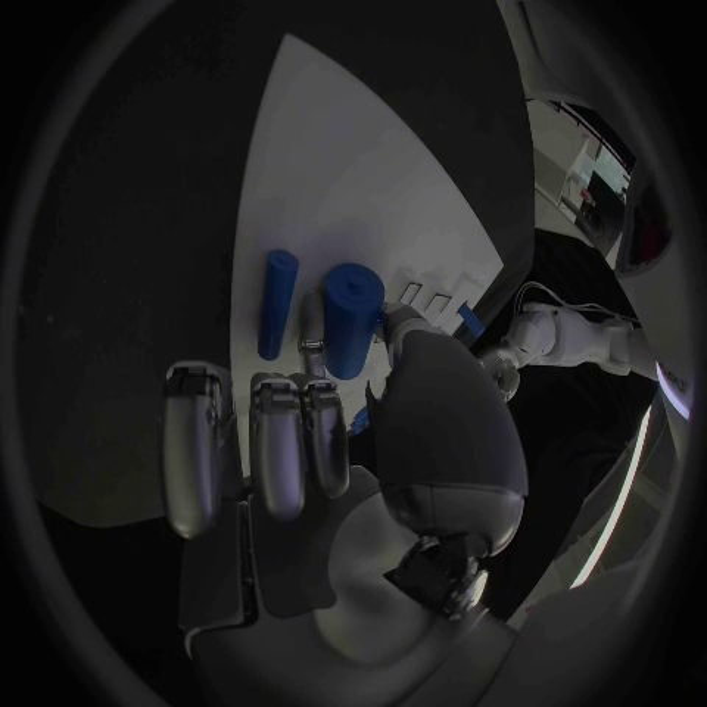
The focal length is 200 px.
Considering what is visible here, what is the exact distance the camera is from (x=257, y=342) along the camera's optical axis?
0.108 metres

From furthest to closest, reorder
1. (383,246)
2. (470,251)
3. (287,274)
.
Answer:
(470,251) → (383,246) → (287,274)

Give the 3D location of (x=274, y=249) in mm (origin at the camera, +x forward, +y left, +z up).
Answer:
(77, 32, 35)

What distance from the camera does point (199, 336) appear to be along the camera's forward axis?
0.085 metres

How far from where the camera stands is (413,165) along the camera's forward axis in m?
0.080

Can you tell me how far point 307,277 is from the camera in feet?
0.315

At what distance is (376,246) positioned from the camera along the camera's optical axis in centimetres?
10.5

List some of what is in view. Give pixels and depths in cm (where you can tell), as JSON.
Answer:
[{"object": "blue cylinder", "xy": [349, 323]}, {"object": "thinner peg", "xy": [277, 305], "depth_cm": 8.5}]

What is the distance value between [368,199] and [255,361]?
0.099 m

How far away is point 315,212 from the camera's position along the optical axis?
75 millimetres

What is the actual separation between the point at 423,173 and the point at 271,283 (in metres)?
0.091

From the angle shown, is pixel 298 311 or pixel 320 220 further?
pixel 298 311

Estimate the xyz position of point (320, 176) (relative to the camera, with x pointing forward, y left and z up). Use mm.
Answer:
(65, 11, 55)

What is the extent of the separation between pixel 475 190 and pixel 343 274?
0.122 meters

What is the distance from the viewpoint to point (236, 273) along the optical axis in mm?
76

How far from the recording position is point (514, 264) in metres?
0.325

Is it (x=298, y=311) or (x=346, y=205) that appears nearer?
(x=346, y=205)

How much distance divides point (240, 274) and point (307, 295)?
37 millimetres
